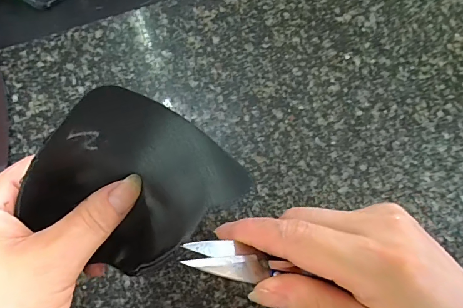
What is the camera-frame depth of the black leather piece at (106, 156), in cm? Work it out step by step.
Edges: (203, 131), (89, 263)
Actual span across the line of sight ≈ 8.3 cm
Span in pixels = √((203 - 89)² + (263 - 131)²) = 174 px
Focal length ≈ 360 px
Distance = focal length × actual span / span in pixels = 360 × 8.3 / 174 = 17.2 cm
